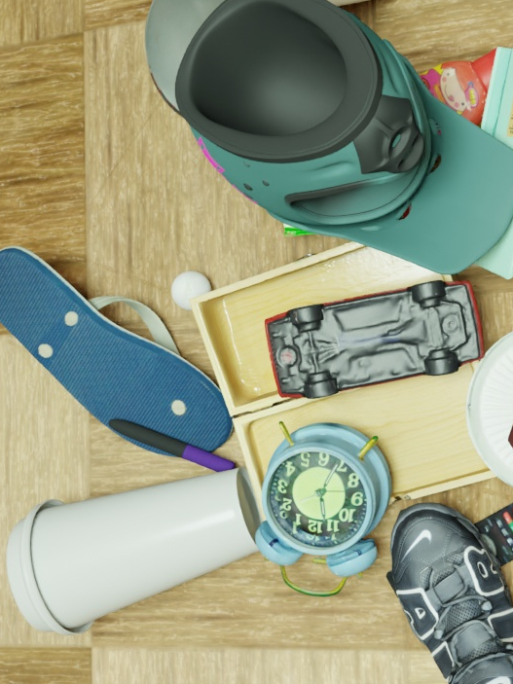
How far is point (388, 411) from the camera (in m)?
0.81
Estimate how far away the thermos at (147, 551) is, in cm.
85.7
